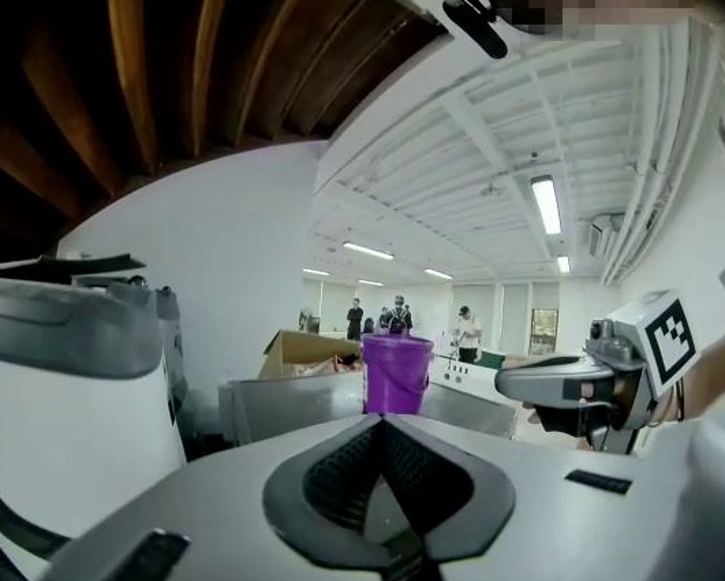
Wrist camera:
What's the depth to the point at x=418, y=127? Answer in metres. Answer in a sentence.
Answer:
I'd say 1.50 metres.
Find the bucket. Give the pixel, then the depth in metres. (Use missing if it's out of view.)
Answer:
x=397, y=372, 0.38 metres
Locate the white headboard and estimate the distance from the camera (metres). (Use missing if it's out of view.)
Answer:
missing
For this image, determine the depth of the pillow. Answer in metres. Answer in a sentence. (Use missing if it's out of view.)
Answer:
missing
